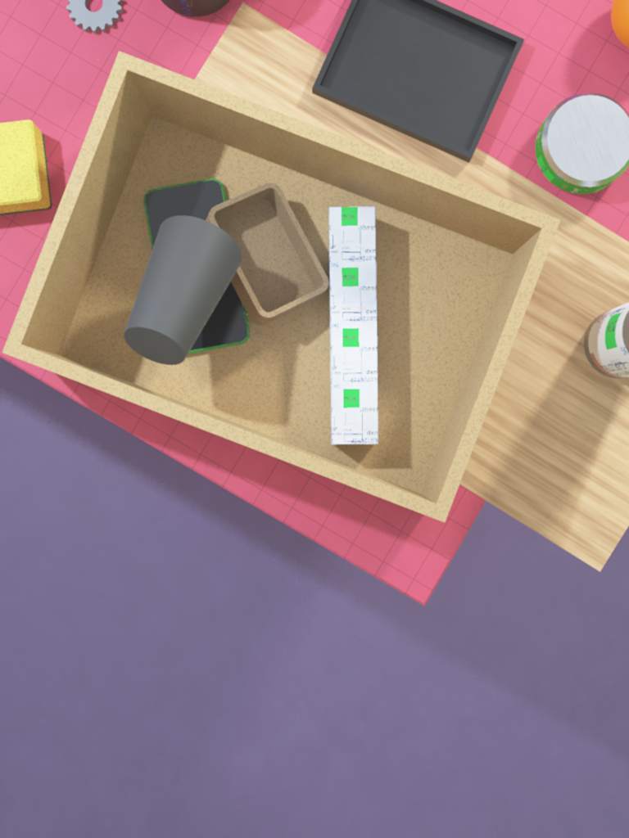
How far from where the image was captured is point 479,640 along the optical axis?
1.64 metres

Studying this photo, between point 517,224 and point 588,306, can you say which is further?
point 588,306

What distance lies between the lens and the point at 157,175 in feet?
2.95

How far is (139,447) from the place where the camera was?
64.83 inches

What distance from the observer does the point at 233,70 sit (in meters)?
0.90

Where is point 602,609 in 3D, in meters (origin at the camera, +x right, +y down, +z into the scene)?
(0.486, 0.322, 1.643)

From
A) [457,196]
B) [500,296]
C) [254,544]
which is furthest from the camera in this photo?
[254,544]

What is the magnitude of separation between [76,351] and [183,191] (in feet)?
0.58

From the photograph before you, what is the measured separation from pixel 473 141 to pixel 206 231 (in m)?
0.27

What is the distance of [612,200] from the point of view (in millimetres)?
901

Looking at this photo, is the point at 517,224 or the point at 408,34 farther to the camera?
the point at 408,34

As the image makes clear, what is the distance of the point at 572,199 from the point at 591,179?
0.04 metres

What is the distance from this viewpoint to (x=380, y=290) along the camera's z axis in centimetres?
89.7

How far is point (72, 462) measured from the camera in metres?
1.65

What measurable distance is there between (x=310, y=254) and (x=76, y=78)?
0.28 meters

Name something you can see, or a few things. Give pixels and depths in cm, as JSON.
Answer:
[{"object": "can", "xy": [584, 143], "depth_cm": 86.7}]

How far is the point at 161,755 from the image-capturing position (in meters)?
1.64

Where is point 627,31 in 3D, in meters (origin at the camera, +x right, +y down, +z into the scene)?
(0.277, -0.343, 0.859)
